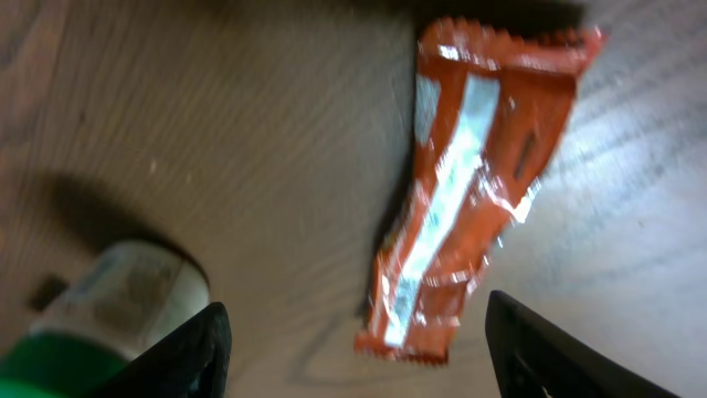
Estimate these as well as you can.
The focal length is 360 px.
[INFO] the packet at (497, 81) z-depth (meters): 0.10
[INFO] gripper-frame up/down to the packet (meters): 0.06 up
[INFO] the packet side relative to gripper (left/right): right
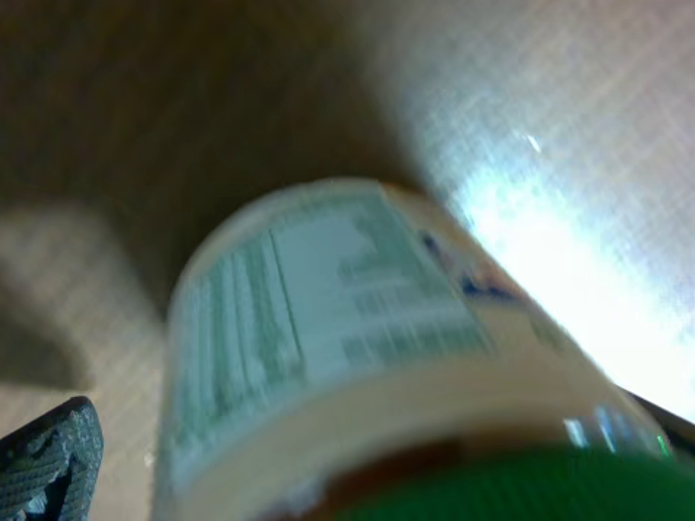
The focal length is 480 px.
[INFO] the bottle z-depth (meters): 0.05
[INFO] gripper-frame up/down to the bottle (meters): 0.03 up
[INFO] the green cap side relative to gripper (left/right): right
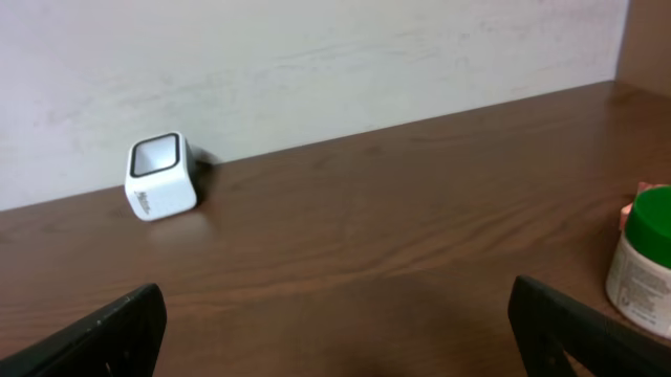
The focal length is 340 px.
[INFO] the green cap z-depth (meters): 0.21
[INFO] the green cap side relative to gripper (left/right): right
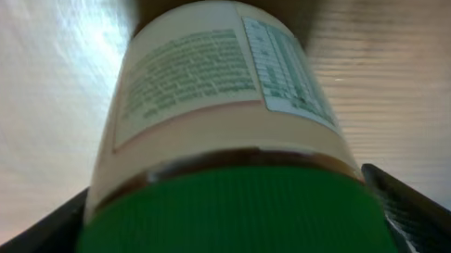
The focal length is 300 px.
[INFO] the green cap z-depth (meters): 0.05
